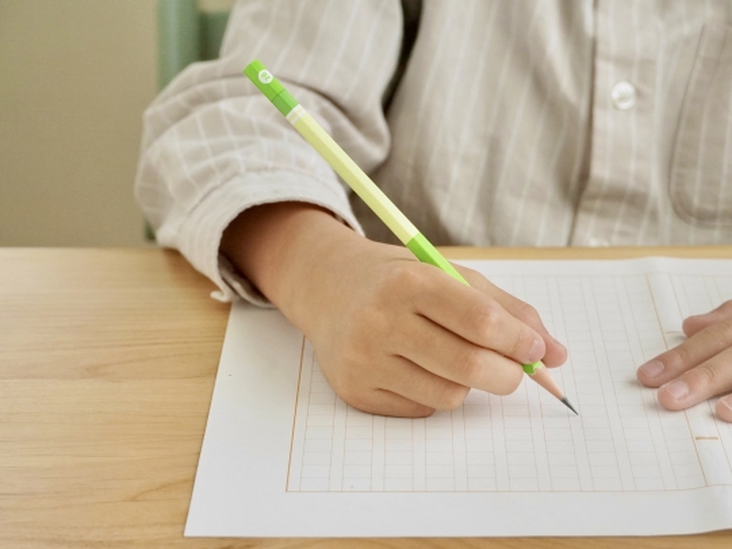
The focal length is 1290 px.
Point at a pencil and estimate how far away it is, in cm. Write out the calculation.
Position in the image: (371, 195)
Opposite edges: (249, 65), (577, 411)
Size in pixels = sqrt((577 - 249)**2 + (411 - 65)**2) = 477 px
Physical size ~ 16.0 cm
Distance = focal length * physical size / size in pixels = 1290 * 16.0 / 477 = 43.3 cm
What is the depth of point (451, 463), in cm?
40.7
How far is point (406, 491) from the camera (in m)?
0.396
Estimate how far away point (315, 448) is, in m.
0.413
